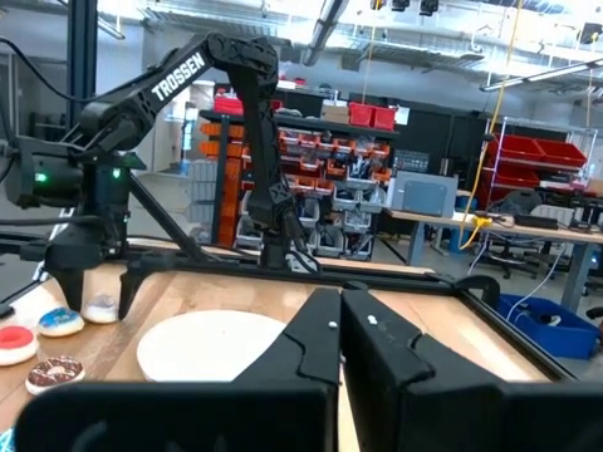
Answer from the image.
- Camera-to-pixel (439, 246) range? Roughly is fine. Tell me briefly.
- Approximately 3.7 meters.
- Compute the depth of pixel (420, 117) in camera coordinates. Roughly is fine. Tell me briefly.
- I'd say 4.2 meters.
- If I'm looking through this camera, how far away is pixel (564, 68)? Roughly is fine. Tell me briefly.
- Approximately 4.6 meters.
